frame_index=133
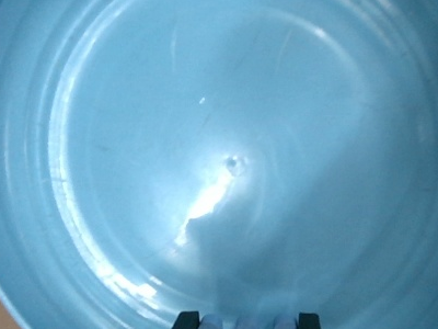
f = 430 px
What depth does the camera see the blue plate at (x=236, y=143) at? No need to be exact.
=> 168 mm
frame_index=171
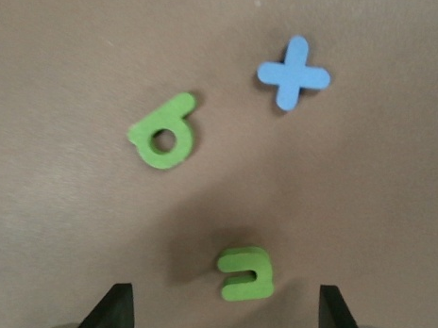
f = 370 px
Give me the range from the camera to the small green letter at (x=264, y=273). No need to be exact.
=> 164 mm
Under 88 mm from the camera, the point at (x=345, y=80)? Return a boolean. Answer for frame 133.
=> False
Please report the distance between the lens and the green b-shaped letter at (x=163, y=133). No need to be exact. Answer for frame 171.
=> 164 mm
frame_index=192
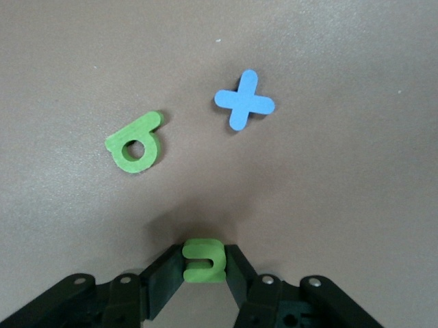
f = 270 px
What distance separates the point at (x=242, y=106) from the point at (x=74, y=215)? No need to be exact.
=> 111 mm
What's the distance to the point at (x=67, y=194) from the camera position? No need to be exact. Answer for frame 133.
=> 182 mm
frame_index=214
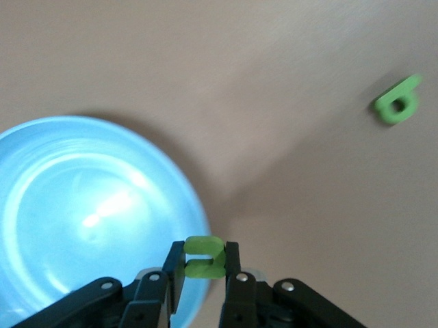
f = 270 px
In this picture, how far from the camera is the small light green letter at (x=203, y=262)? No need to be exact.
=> 149 mm
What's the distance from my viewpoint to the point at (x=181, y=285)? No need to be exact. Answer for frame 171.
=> 175 mm
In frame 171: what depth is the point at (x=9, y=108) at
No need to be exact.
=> 167 mm
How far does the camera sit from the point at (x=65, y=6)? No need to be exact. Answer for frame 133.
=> 171 mm
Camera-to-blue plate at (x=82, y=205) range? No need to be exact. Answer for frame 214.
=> 213 mm
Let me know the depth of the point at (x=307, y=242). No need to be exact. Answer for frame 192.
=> 151 mm
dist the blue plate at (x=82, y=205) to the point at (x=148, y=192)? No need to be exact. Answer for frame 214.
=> 57 mm
